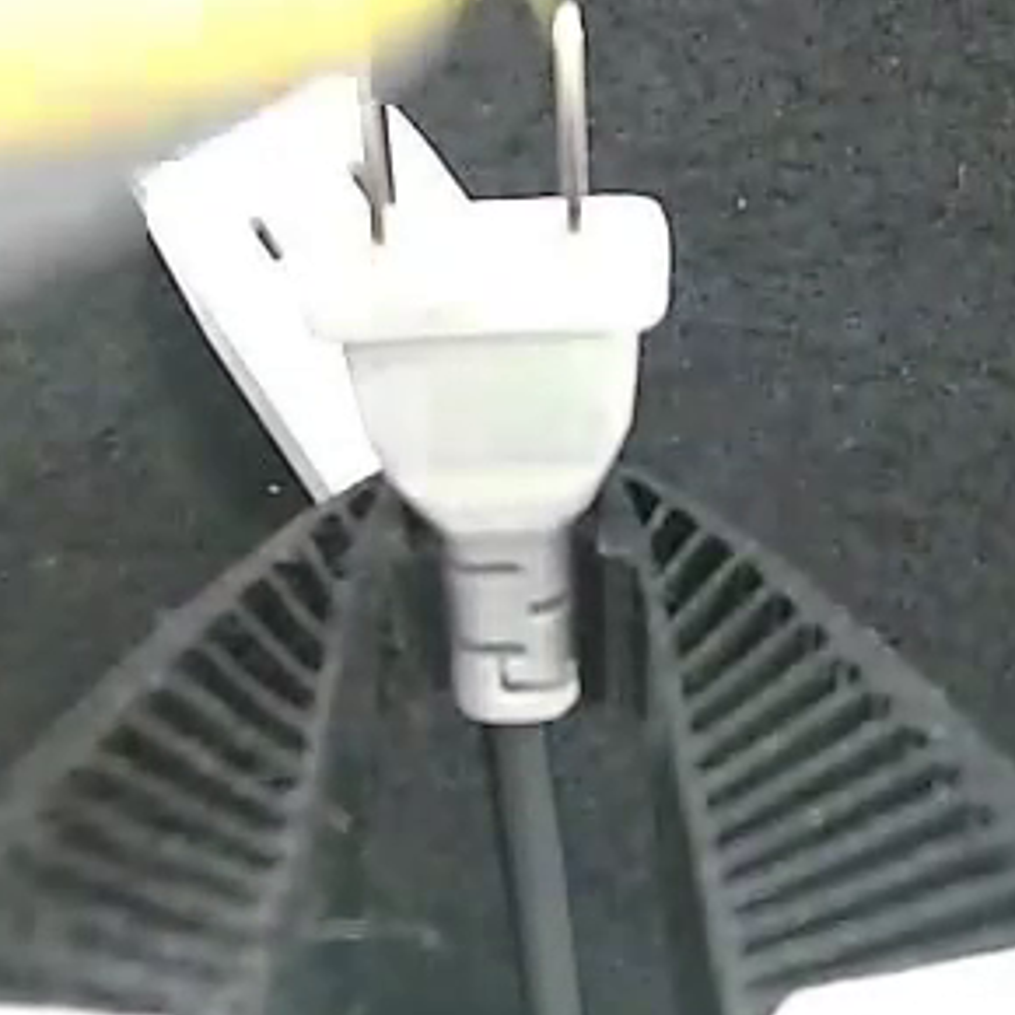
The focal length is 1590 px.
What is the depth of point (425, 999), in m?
0.16
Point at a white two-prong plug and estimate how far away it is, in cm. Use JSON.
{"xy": [491, 327], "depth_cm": 10.9}
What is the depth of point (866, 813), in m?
0.09
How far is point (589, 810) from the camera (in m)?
0.17
